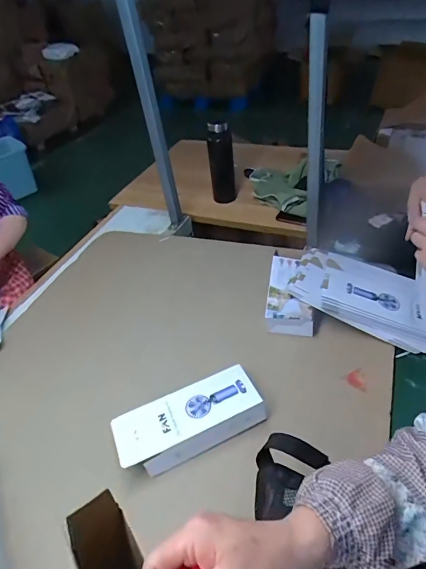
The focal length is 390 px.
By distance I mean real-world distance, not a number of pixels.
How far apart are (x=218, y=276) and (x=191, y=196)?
0.331m

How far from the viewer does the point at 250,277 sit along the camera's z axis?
1.134 meters

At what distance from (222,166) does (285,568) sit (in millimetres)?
1136

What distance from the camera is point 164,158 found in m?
1.098

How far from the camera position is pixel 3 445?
84.5 cm

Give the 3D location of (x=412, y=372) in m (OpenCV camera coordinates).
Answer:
(0.379, 0.167, 0.743)

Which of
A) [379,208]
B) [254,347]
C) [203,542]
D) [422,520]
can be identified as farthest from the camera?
[379,208]

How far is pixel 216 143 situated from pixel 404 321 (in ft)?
2.455

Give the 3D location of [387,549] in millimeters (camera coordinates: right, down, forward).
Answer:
(140, 212, 313)

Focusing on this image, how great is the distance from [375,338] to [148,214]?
2.668 ft

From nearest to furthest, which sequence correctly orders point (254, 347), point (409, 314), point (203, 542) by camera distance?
1. point (203, 542)
2. point (409, 314)
3. point (254, 347)

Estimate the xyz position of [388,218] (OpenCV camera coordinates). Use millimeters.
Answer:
(452, -170, 1009)

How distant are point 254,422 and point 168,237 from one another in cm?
64.2

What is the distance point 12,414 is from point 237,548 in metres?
0.773

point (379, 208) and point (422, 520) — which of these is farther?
point (379, 208)

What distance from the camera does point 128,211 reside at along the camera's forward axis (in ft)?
4.338

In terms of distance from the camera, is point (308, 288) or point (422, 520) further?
point (308, 288)

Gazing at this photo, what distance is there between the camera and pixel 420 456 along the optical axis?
0.362 m

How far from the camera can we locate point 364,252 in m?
0.979

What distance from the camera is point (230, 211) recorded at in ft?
4.191

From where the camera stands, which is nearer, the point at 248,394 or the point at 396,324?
the point at 248,394

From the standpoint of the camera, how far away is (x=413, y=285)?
0.836 m

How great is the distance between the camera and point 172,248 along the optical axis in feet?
3.826
